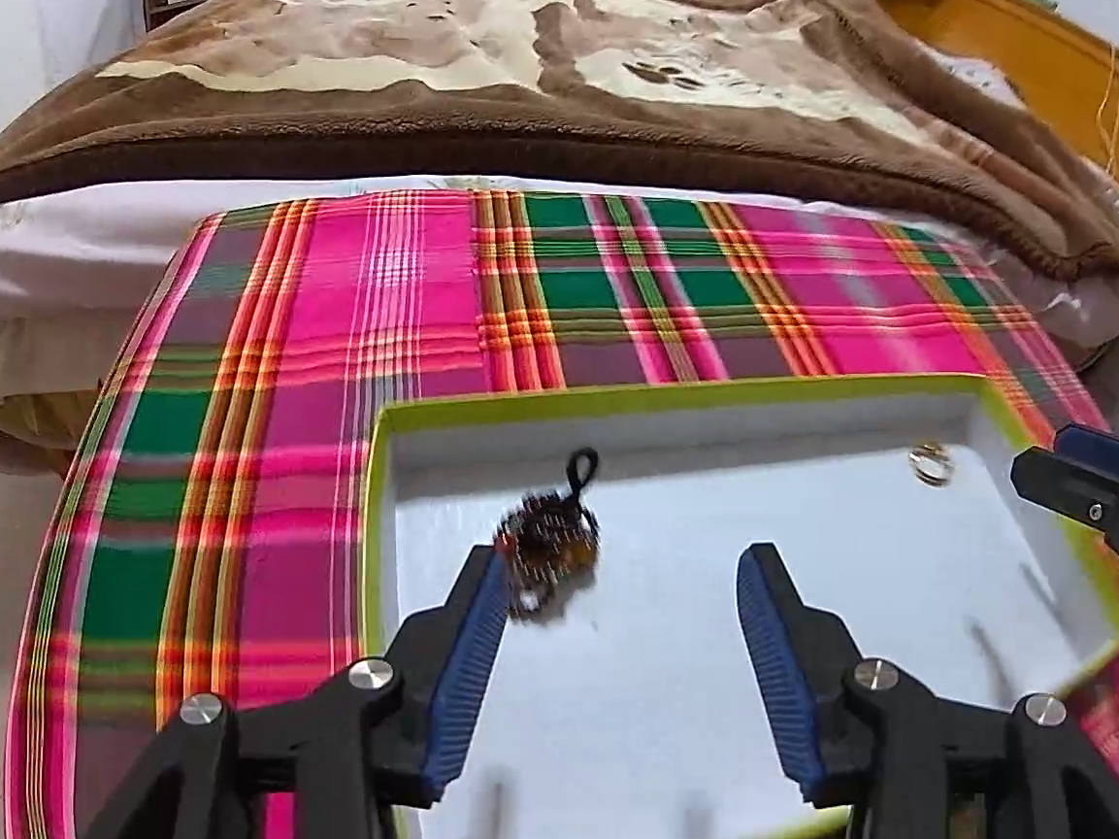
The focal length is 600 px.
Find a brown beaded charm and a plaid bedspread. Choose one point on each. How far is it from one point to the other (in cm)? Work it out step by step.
Brown beaded charm: at (544, 541), depth ~ 18.0 cm
Plaid bedspread: at (200, 562), depth ~ 16.5 cm
Offset in the image plane ~ 12.3 cm
Depth offset = 18.0 - 16.5 = 1.5 cm
Total distance = sqrt(offset in the image plane**2 + depth offset**2) = sqrt(12.3**2 + 1.5**2) = 12.4 cm
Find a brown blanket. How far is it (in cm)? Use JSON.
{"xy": [761, 84], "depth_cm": 89.6}
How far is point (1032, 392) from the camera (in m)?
0.315
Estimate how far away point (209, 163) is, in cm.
38.6
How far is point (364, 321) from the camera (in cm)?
25.9
